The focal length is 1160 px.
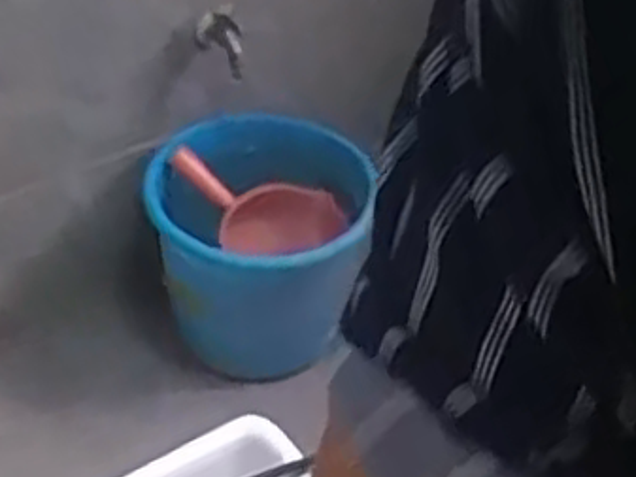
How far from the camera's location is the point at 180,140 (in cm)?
158.3

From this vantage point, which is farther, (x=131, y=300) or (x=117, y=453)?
(x=131, y=300)

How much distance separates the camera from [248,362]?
1692mm

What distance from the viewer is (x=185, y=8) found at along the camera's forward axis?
153.2cm

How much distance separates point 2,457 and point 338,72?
0.760 meters

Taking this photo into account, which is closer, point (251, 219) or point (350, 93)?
point (251, 219)

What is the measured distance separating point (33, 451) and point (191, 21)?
0.680 meters

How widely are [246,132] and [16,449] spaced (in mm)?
578

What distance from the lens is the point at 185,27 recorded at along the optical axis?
1.589 meters

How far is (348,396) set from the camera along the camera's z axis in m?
0.307

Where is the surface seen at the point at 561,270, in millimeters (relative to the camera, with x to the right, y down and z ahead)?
(54, 7, 259)

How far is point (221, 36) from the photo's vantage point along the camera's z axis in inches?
60.46

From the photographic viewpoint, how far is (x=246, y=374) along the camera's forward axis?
1709 millimetres

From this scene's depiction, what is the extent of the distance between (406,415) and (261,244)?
1318mm

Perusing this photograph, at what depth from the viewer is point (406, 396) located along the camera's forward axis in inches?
11.66

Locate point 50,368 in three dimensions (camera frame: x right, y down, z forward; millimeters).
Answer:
(-403, 196, 1726)

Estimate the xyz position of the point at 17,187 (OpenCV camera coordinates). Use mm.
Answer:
(-408, -69, 1557)

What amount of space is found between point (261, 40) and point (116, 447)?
0.594 m

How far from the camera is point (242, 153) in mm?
1633

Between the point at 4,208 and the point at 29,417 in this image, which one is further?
the point at 29,417

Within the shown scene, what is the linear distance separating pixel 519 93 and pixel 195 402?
144.2cm
